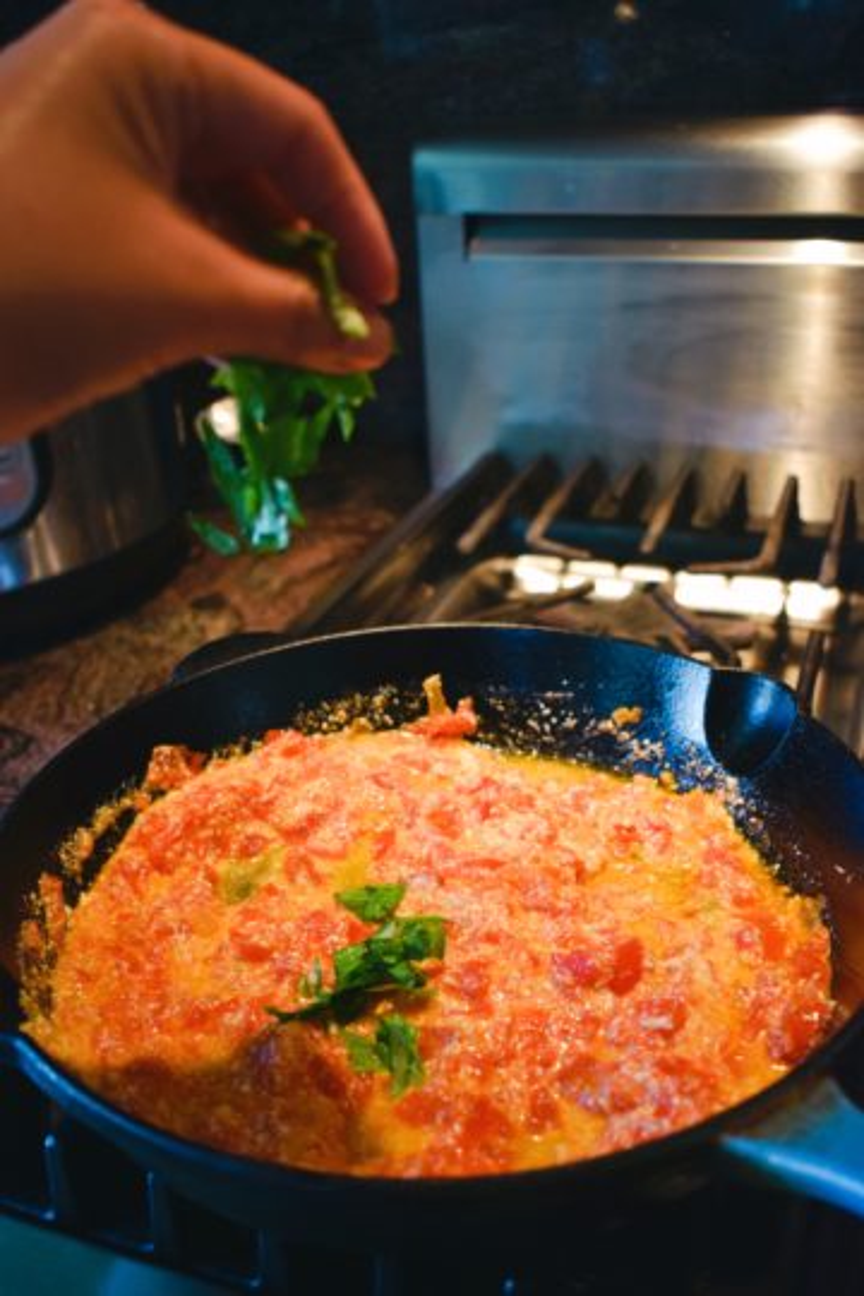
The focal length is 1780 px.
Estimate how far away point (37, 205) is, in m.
0.371
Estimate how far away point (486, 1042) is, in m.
0.508
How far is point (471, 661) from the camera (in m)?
0.649
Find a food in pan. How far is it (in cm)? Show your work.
Pixel: (426, 956)
Endpoints: (22, 949), (829, 963)
Size in pixels = √((829 - 22)² + (963 - 949)²) = 807 px
Physical size ≈ 24.5 cm
Distance from the camera = focal length × physical size / size in pixels = 1780 × 24.5 / 807 = 54.0 cm
